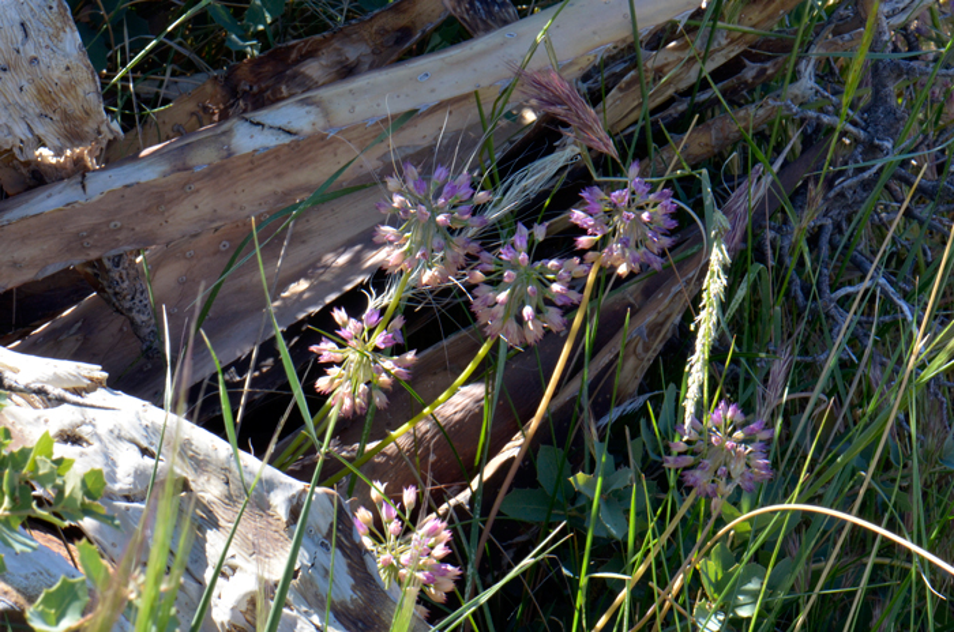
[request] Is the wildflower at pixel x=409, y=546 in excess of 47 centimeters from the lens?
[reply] no
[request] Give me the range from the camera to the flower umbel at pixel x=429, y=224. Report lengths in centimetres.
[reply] 26.4 centimeters
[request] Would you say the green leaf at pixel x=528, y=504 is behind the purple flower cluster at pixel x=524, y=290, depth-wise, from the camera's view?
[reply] yes
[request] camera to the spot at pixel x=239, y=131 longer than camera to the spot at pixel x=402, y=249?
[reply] yes
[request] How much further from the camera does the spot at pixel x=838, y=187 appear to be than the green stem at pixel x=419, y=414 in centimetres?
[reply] 8.9 centimeters
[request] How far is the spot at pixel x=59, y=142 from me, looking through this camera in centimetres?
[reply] 32.4 centimeters
